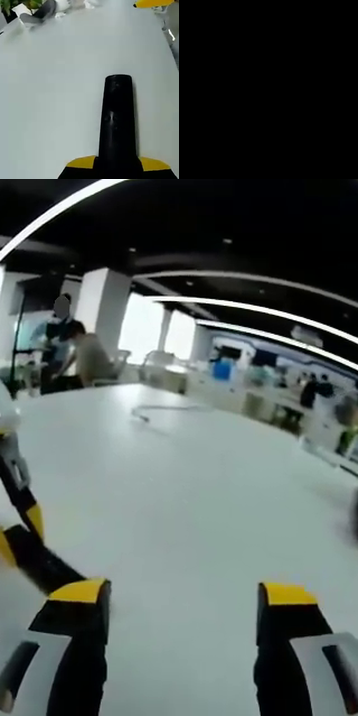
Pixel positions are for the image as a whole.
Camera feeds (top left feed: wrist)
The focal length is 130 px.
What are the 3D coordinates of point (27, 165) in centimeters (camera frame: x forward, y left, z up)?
(13.4, 9.1, -9.7)

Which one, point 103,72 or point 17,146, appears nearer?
point 17,146

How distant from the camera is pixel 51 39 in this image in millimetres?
332

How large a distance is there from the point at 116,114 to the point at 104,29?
0.841ft

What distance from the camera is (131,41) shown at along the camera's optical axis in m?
0.247

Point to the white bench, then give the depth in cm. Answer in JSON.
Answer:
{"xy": [30, 95], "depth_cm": 20.9}

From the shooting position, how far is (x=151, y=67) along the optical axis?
0.625 feet

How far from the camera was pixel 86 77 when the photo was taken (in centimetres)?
20.5

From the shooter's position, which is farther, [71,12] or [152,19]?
[71,12]

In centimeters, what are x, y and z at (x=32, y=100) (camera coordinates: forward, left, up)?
(20.2, 10.0, -1.7)

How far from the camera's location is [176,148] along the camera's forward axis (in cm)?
10.6

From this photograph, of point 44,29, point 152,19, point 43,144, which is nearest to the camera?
point 43,144

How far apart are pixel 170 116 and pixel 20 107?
23.5 cm

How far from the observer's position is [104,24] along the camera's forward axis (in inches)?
12.77

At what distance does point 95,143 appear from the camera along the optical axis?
0.137 m

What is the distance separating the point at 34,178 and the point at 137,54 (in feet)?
0.841

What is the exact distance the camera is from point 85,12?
0.439 metres

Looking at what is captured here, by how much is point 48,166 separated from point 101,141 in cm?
7.9
